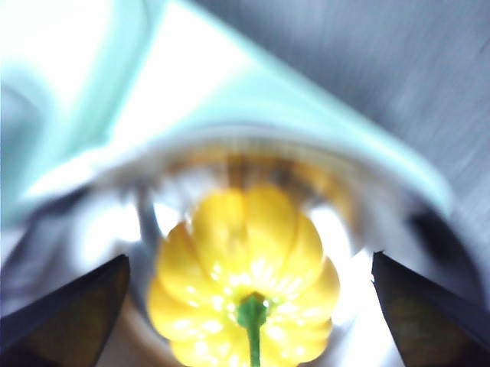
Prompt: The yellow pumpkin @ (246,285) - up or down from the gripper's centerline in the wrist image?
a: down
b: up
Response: a: down

